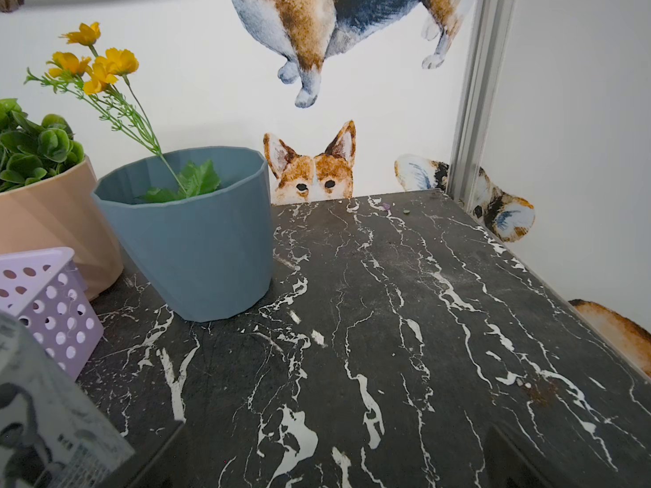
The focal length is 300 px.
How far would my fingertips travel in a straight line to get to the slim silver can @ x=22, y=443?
3.8 in
